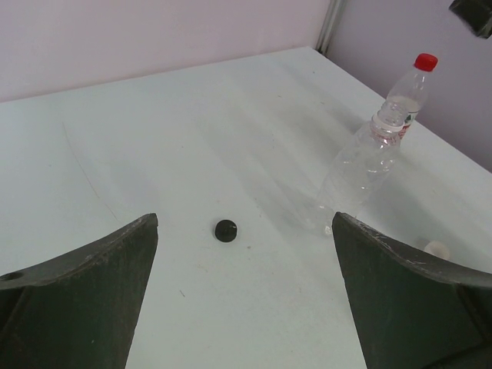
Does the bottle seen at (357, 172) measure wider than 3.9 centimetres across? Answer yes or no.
Yes
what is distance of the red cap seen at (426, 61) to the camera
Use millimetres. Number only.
481
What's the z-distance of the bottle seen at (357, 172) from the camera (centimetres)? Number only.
33.5
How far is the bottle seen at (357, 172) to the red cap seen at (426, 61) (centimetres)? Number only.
29.0
